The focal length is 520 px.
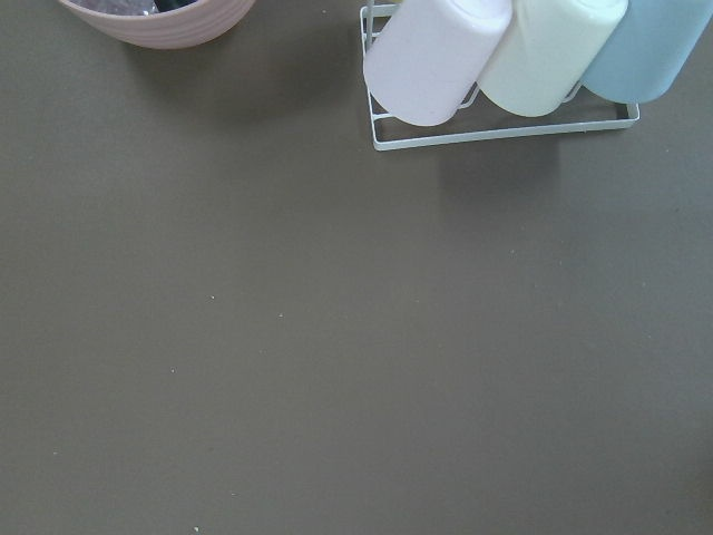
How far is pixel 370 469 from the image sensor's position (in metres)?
0.401

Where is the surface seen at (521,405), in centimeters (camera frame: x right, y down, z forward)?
(13.0, 10.6, 40.9)

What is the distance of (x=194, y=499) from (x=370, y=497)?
0.135 metres

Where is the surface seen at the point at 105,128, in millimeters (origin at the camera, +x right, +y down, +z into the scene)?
(-220, -124, 453)

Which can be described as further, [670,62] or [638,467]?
[638,467]

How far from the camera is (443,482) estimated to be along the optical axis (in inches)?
15.70

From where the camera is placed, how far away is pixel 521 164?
446mm

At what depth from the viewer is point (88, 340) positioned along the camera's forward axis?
1.375ft

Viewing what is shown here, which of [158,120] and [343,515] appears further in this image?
[158,120]

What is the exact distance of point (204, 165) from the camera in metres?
0.447

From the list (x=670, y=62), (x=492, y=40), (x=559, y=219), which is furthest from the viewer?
(x=559, y=219)

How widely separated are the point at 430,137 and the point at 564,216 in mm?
131

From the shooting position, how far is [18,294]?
1.397 ft

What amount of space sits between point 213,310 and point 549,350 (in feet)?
0.900

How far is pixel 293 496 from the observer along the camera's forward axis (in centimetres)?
39.7

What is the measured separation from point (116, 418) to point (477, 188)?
0.348m

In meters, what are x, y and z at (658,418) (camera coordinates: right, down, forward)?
(0.238, 0.117, 0.407)

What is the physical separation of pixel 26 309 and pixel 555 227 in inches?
17.45

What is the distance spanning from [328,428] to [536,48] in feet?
1.002

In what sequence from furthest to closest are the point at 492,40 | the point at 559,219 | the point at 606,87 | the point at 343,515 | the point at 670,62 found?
1. the point at 559,219
2. the point at 343,515
3. the point at 606,87
4. the point at 670,62
5. the point at 492,40

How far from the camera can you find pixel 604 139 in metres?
0.451

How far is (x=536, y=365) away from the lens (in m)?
0.415

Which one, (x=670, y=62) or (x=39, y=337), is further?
(x=39, y=337)
